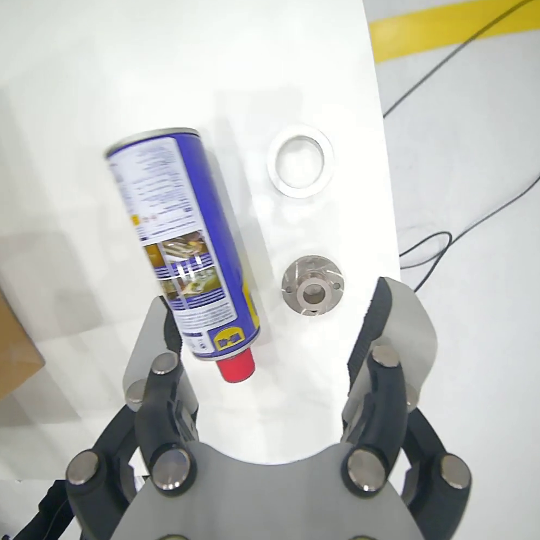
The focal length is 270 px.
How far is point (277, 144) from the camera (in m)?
0.190
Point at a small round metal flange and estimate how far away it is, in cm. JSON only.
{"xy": [295, 280], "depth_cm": 23.2}
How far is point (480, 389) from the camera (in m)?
0.931
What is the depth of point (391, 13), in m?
0.597
